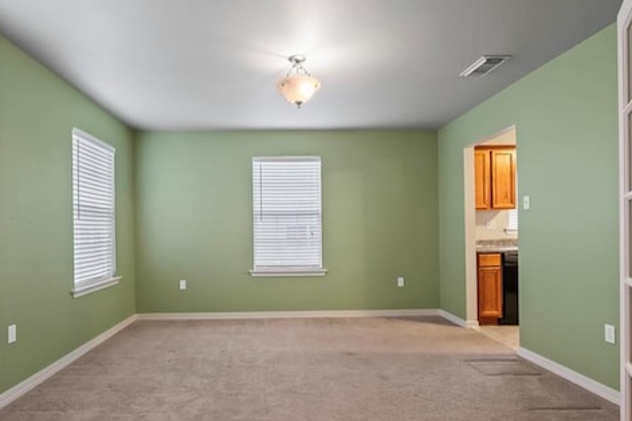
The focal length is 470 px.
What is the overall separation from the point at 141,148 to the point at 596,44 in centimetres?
492

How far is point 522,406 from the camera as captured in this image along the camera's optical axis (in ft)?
9.87

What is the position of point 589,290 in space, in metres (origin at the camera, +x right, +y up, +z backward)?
(1.97, -0.58, -3.47)

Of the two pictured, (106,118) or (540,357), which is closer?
(540,357)

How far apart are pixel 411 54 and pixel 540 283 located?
220 cm

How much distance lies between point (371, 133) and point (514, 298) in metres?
2.74

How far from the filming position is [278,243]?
6.17 m

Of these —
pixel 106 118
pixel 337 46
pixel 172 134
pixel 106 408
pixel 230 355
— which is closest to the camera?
pixel 106 408

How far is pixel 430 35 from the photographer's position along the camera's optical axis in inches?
132

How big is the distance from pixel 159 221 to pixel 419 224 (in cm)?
344

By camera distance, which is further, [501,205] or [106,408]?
[501,205]

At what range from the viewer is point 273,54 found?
356 centimetres

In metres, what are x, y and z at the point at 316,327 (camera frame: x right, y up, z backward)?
(0.00, -1.39, -5.46)

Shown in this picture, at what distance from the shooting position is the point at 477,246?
5856 millimetres

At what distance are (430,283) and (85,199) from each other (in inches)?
171

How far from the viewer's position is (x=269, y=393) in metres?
3.19

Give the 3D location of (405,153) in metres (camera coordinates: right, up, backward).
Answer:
(1.19, 0.75, -6.37)

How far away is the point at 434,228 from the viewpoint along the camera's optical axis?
6360mm

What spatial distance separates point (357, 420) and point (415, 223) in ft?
12.8

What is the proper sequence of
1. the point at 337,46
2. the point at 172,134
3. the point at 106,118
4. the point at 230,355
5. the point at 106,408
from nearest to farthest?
the point at 106,408
the point at 337,46
the point at 230,355
the point at 106,118
the point at 172,134

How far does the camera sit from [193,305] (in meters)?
5.97

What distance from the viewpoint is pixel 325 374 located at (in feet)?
12.0
